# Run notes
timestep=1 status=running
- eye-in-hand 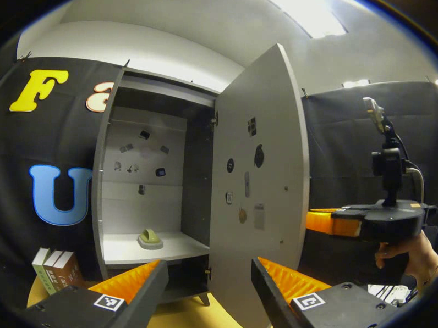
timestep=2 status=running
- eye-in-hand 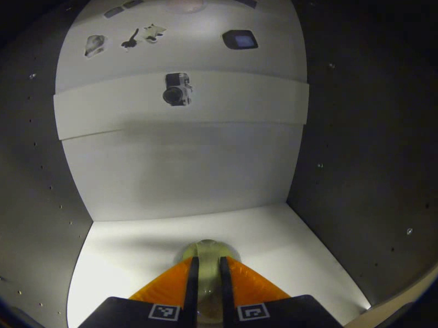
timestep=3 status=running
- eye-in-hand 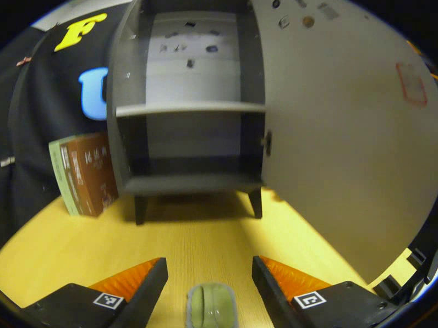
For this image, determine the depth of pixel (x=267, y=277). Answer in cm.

Roughly 9.4 cm from the viewpoint.

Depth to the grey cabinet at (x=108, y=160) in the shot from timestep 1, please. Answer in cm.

The depth is 62.4 cm.

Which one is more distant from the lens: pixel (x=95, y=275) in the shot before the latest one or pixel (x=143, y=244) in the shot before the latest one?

Pixel (x=143, y=244) in the shot before the latest one, it's more distant.

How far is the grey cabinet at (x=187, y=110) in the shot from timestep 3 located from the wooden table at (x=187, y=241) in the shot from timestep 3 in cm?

I'd say 32.7 cm.

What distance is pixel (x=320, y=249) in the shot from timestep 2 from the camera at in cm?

Around 19.5 cm.

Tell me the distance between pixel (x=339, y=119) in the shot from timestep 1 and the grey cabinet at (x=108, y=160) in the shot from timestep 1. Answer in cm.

~135.7 cm

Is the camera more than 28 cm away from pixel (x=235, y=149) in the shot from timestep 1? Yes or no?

yes

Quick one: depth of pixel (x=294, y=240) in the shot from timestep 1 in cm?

That's 25.7 cm.

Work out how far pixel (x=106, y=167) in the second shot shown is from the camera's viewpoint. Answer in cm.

It's 20.3 cm away.

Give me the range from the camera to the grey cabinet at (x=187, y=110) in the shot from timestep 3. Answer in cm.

It's 35.0 cm away.

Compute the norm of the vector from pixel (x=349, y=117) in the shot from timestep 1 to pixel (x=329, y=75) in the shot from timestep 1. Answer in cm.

About 63.0 cm.

